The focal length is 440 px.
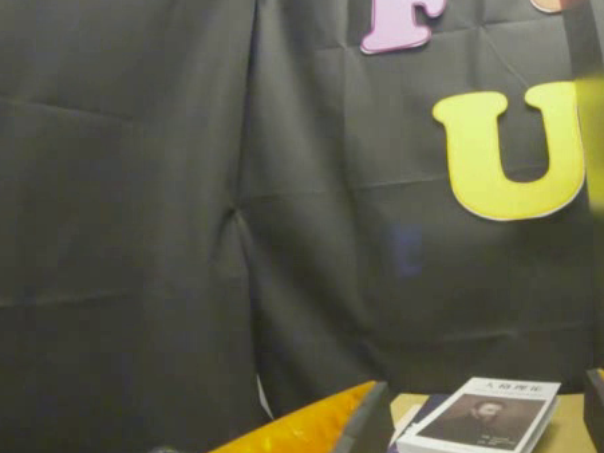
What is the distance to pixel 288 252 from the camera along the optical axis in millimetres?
1059

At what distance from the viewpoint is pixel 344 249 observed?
3.297 ft

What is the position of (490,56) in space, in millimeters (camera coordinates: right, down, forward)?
(410, -445, 839)

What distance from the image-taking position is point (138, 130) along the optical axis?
98.4cm

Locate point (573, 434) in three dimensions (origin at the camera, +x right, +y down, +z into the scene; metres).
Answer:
(0.424, 0.450, 0.573)

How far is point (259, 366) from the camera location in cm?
115.2

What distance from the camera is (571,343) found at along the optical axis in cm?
75.2

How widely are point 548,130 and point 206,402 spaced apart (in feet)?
3.44

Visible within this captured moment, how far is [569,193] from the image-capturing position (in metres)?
0.73

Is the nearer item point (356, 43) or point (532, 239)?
point (532, 239)

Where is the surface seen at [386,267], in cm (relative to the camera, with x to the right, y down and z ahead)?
(18.7, 10.5, 95.4)

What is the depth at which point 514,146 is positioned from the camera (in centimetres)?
80.6

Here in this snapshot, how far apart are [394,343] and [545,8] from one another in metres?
0.99

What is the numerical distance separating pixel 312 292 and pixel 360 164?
0.37 metres

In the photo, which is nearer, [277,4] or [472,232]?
[472,232]

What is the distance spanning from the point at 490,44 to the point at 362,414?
985 millimetres

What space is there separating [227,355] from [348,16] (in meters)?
1.01

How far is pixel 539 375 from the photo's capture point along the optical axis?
796 mm

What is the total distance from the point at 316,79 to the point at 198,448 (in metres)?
1.09

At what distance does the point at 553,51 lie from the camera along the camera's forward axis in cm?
76.4
